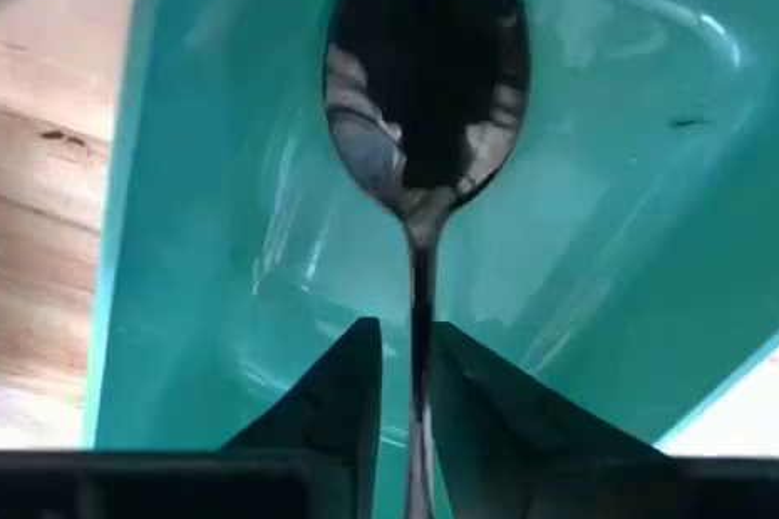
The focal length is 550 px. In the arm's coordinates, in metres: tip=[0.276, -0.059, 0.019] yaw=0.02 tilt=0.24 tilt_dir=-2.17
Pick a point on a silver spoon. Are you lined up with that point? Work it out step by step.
Silver spoon: at (428, 57)
Spot straight below the gripper: (415, 262)
Offset right in the picture ~ 0.000 m
Offset up in the picture ~ 0.052 m
Picture right, in the arm's axes = (cos(yaw), sin(yaw)) = (cos(0.02), sin(0.02)) = (1.000, 0.020)
Picture up, in the arm's axes = (-sin(yaw), cos(yaw)) = (-0.020, 1.000)
Move = offset right * picture right + offset up * picture up = 0.000 * (1.000, 0.020) + 0.052 * (-0.020, 1.000) = (-0.001, 0.052) m
Goal = tip + move = (0.276, -0.059) + (-0.001, 0.052) = (0.275, -0.007) m
Distance to move = sqrt((-0.001)**2 + 0.052**2) = 0.052 m
Lined up (within 0.02 m)? 0.052 >= 0.02, so no
